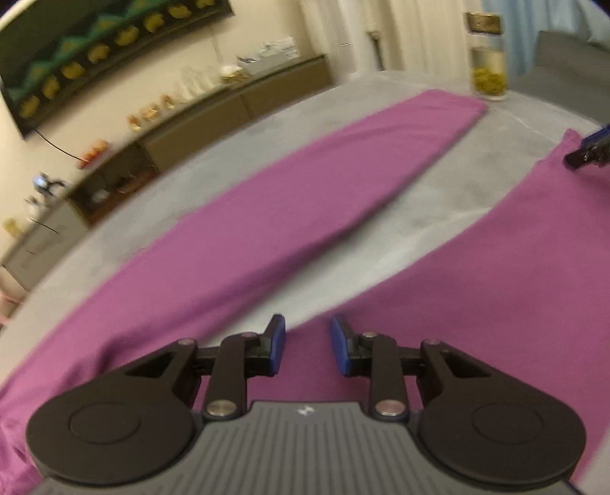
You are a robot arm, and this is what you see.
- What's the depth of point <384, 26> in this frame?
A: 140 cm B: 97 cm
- A
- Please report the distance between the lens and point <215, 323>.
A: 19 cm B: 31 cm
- A
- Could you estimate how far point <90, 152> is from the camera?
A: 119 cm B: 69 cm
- A
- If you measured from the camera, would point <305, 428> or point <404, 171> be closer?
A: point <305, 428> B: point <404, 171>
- A
